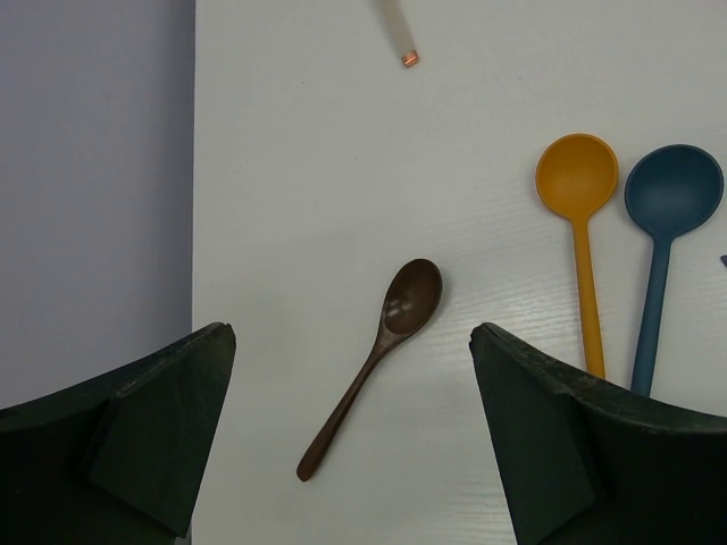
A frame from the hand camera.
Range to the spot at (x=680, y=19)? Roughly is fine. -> Somewhere near 24cm.
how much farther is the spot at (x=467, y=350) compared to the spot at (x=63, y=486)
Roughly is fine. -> 19cm more distance.
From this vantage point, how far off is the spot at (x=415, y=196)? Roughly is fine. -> Roughly 29cm from the viewpoint.
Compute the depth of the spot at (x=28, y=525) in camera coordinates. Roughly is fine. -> Maybe 7cm.
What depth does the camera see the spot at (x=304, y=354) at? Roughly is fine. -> Close to 31cm.
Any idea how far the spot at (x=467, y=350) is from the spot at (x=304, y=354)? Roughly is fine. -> Best guess: 11cm.
